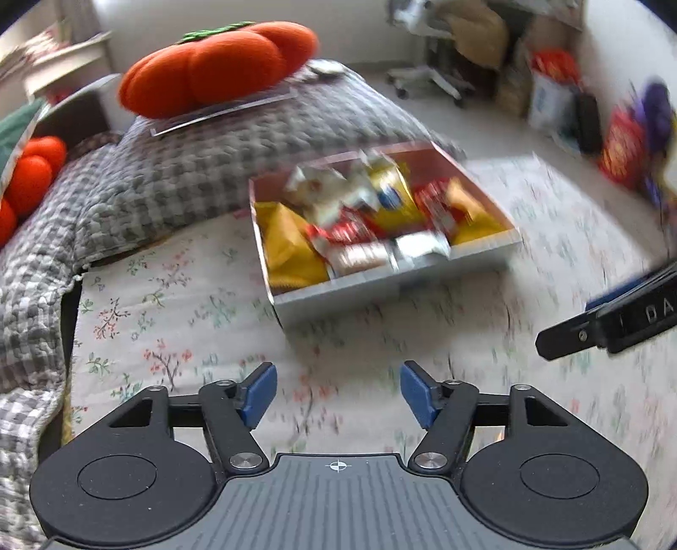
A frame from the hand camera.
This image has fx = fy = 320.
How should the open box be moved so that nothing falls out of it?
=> Keep it level and support it from beneath or by opposite sides, since it has no lid on and its contents are loose.
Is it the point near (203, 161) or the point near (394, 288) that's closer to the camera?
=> point near (394, 288)
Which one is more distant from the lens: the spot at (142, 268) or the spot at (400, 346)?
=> spot at (142, 268)
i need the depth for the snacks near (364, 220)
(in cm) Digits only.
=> 29.6
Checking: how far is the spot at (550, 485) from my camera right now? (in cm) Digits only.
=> 4.4
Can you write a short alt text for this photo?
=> A robot gripper faces an open box of wrapped snacks on a flowery cloth, with a checked sofa behind it.
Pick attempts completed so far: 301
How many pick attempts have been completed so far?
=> So far, 301 pick attempts have been completed.
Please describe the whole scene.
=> An open box filled with shiny wrapped packets sits on a pale cloth with a flower and leaf print. Behind it is a seat covered in grey and white checked fabric, with plump orange cushions on it. A desk chair and some bags are on the floor in the background, and black gripper parts with blue pads fill the near edge.
